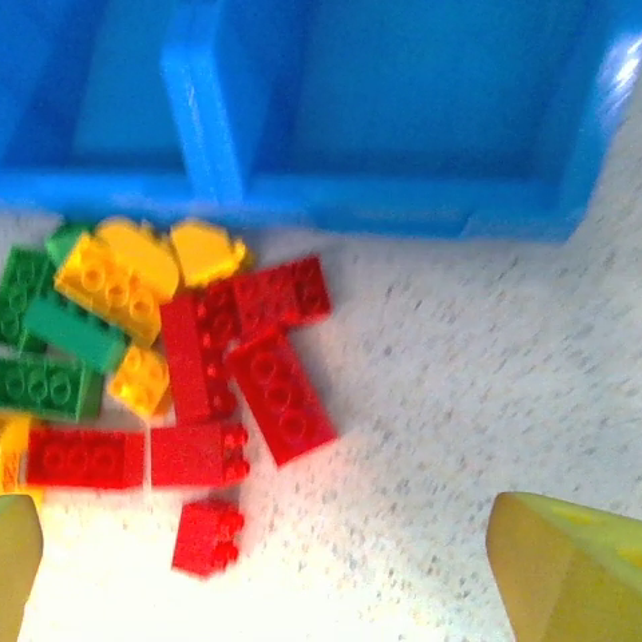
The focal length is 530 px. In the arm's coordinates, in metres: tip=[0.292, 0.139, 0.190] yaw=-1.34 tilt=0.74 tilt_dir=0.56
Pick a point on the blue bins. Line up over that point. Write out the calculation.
Blue bins: pixel (253, 94)
Spot straight below the gripper: (365, 475)
Offset right in the picture ≈ -0.033 m
Offset up in the picture ≈ 0.172 m
Picture right, in the arm's axes = (cos(yaw), sin(yaw)) = (cos(-1.34), sin(-1.34)) = (0.229, -0.973)
Picture up, in the arm's axes = (-sin(yaw), cos(yaw)) = (0.973, 0.229)
Move = offset right × picture right + offset up × picture up = -0.033 × (0.229, -0.973) + 0.172 × (0.973, 0.229) = (0.160, 0.071) m
New position = tip + move = (0.292, 0.139) + (0.160, 0.071) = (0.452, 0.210) m
Length of the move = √(0.160² + 0.071²) = 0.175 m
Lined up before the move (within 0.02 m)? 0.175 ≥ 0.02, so no
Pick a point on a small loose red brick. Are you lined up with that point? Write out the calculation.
Small loose red brick: pixel (206, 537)
Spot straight below the gripper: (365, 475)
Offset right in the picture ≈ -0.072 m
Offset up in the picture ≈ -0.027 m
Picture right, in the arm's axes = (cos(yaw), sin(yaw)) = (cos(-1.34), sin(-1.34)) = (0.229, -0.973)
Picture up, in the arm's axes = (-sin(yaw), cos(yaw)) = (0.973, 0.229)
Move = offset right × picture right + offset up × picture up = -0.072 × (0.229, -0.973) + (-0.027) × (0.973, 0.229) = (-0.043, 0.064) m
New position = tip + move = (0.292, 0.139) + (-0.043, 0.064) = (0.249, 0.203) m
Length of the move = √((-0.043)² + 0.064²) = 0.077 m
Lined up (within 0.02 m)? 0.077 ≥ 0.02, so no
